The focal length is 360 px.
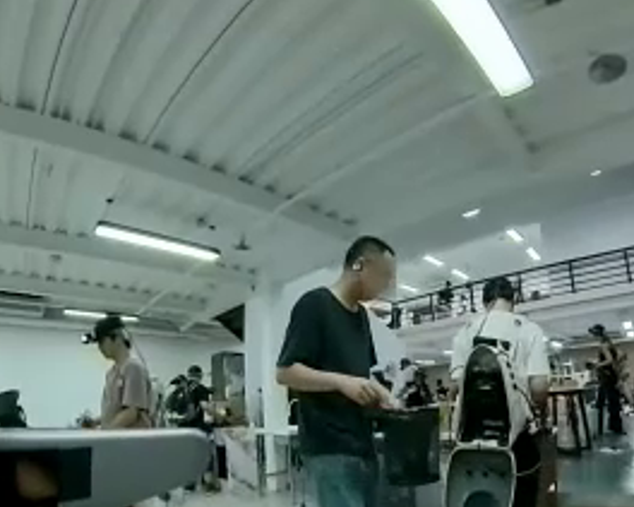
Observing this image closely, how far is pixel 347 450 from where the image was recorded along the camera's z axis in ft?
3.92

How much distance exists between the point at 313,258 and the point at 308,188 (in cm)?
123.0

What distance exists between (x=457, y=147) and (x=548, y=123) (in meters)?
0.69

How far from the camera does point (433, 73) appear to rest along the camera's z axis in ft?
6.71

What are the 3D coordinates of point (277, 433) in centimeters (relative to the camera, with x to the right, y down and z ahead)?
(-47.7, 185.7, 354.2)

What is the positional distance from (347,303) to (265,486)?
3478 mm

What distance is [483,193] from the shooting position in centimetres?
278.7

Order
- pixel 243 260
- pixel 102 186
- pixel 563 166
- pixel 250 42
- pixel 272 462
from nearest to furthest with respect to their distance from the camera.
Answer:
pixel 250 42
pixel 563 166
pixel 102 186
pixel 272 462
pixel 243 260

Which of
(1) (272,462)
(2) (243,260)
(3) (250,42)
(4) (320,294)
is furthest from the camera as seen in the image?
(2) (243,260)

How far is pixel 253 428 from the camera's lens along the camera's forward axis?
3.96 metres

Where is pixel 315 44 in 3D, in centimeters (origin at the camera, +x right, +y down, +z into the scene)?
(-3.8, -111.4, 193.6)

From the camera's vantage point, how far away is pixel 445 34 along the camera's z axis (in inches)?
66.58

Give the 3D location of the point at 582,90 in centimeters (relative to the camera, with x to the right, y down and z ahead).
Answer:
(159.8, -115.4, 195.2)

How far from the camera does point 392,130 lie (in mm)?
2539

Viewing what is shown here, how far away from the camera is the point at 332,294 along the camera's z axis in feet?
4.80

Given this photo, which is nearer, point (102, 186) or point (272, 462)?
point (102, 186)

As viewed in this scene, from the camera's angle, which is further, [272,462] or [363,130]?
[272,462]

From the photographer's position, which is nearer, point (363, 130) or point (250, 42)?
point (250, 42)

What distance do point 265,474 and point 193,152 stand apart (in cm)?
347.5

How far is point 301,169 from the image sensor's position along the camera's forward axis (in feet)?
9.77

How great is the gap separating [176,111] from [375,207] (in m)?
1.92

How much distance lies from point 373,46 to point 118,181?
2.24 meters

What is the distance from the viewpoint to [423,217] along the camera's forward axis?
3191 millimetres
